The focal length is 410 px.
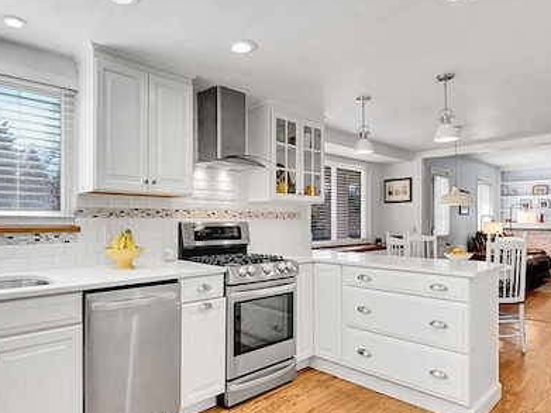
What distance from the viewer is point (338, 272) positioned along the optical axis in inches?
129

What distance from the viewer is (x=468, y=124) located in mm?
4890

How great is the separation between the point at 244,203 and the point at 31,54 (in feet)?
6.78

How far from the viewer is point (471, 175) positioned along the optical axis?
843 centimetres

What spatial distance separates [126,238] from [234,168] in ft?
4.33

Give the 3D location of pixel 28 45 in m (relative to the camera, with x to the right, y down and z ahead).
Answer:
(-1.56, -1.01, 2.45)

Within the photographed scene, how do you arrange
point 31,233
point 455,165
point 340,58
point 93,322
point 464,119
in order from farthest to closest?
point 455,165 → point 464,119 → point 340,58 → point 31,233 → point 93,322

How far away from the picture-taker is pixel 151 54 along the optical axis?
8.69 ft

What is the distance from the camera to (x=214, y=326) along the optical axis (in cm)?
259

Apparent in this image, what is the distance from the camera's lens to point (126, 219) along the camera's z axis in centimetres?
290

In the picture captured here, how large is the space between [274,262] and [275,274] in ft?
0.27

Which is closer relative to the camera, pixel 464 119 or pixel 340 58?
pixel 340 58

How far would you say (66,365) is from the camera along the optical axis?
188 cm

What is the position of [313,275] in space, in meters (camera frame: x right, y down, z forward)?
(0.29, 0.58, 3.43)

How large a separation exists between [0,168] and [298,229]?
2.81 meters

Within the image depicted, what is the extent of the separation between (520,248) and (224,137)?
3197mm

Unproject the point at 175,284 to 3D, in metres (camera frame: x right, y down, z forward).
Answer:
(-0.61, 0.47, 2.36)

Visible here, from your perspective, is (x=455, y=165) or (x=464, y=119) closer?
(x=464, y=119)

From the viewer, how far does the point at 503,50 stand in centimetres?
283

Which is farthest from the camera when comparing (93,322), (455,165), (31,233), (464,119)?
(455,165)

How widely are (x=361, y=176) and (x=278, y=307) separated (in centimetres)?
400

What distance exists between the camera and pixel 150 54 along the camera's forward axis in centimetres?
265

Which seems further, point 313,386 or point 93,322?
point 313,386
